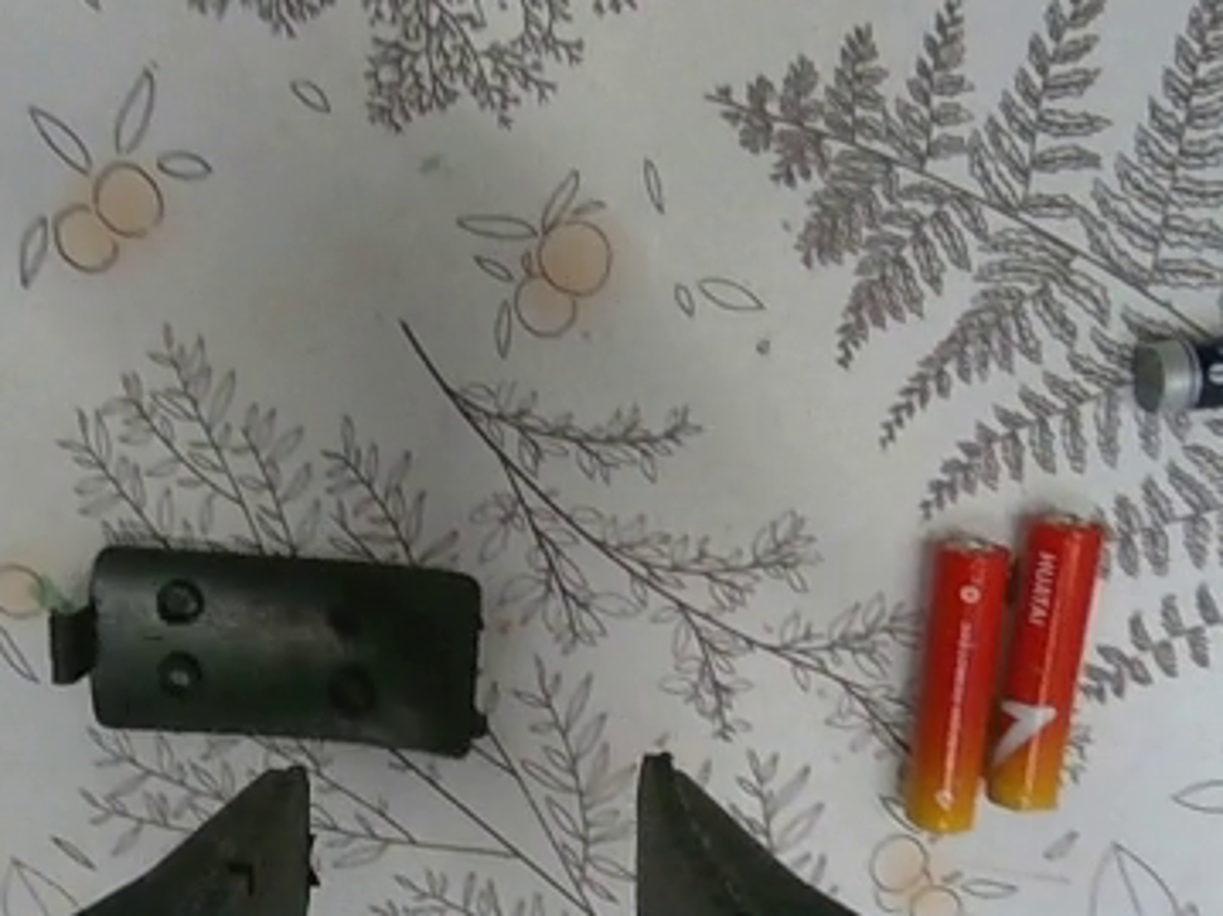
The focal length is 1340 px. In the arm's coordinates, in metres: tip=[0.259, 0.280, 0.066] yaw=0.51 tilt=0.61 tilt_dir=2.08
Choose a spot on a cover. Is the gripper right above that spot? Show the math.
Cover: at (287, 652)
Spot straight below the gripper: (476, 677)
Gap right in the image ≈ -0.027 m
Gap up in the image ≈ 0.005 m
Image right, in the arm's axes = (cos(yaw), sin(yaw)) = (cos(0.51), sin(0.51)) = (0.873, 0.488)
Image up, in the arm's axes = (-sin(yaw), cos(yaw)) = (-0.488, 0.873)
Move = gap right × image right + gap up × image up = -0.027 × (0.873, 0.488) + 0.005 × (-0.488, 0.873) = (-0.026, -0.009) m
Goal = tip + move = (0.259, 0.280) + (-0.026, -0.009) = (0.233, 0.271) m
Length of the move = √((-0.026)² + (-0.009)²) = 0.028 m
Lined up (within 0.02 m)? 0.028 ≥ 0.02, so no
